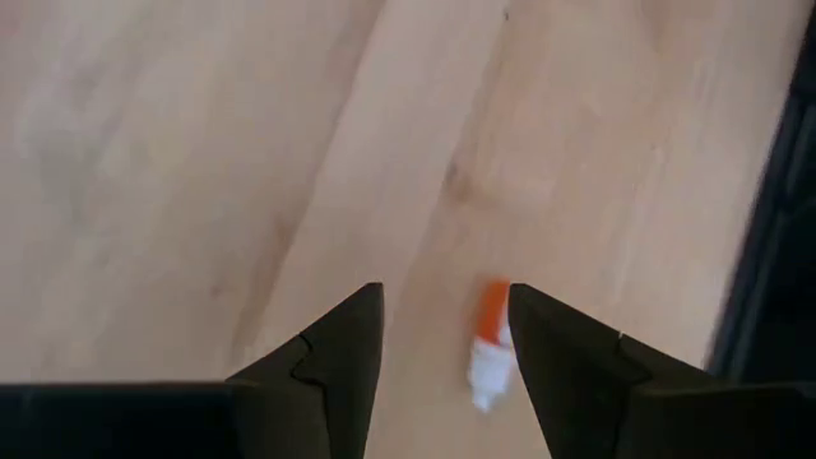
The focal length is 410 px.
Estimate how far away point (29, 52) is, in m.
0.131
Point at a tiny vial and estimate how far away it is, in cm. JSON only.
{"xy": [488, 347], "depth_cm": 16.1}
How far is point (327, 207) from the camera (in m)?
0.155
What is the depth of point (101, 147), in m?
0.136
